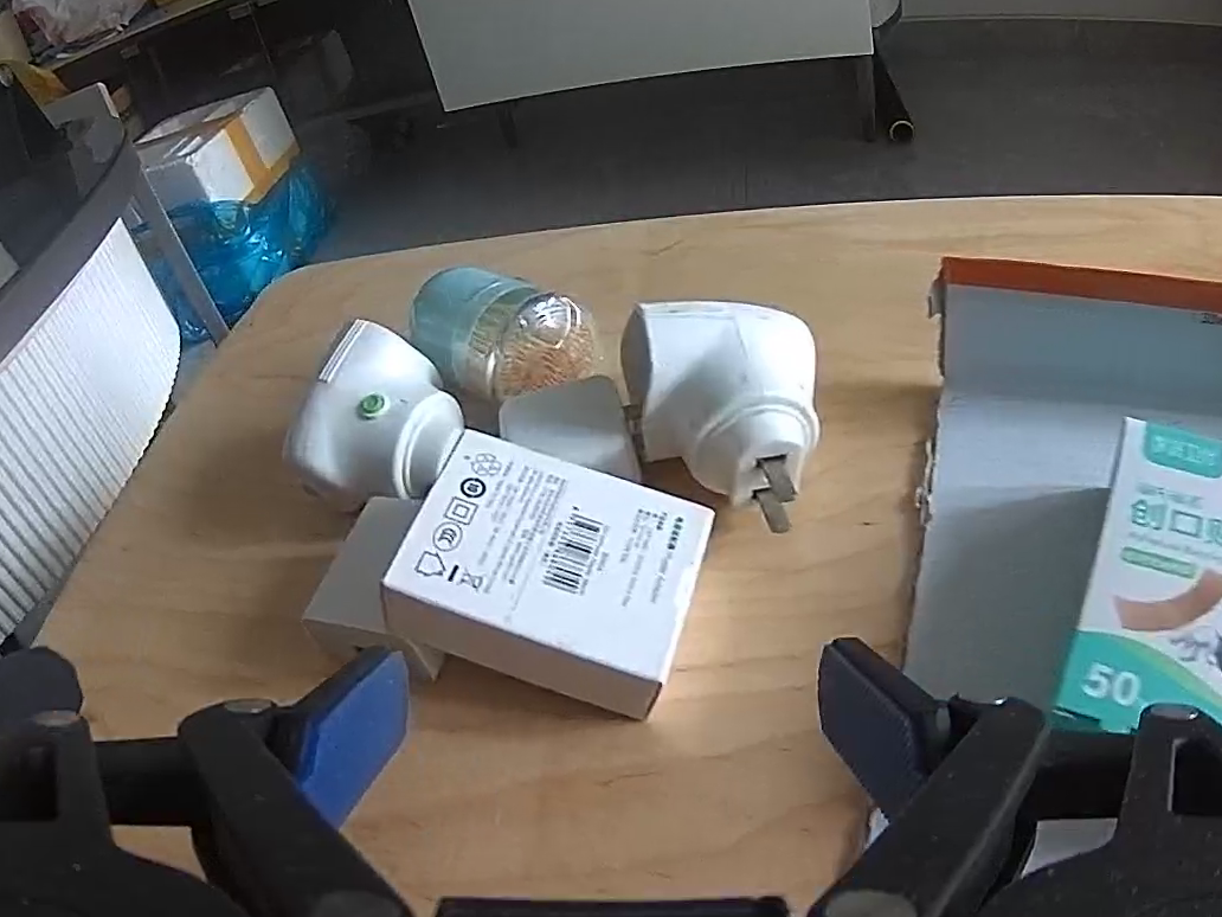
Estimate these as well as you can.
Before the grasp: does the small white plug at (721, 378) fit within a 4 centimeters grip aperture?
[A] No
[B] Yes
A
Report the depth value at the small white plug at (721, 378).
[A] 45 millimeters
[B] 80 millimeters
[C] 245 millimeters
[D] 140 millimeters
C
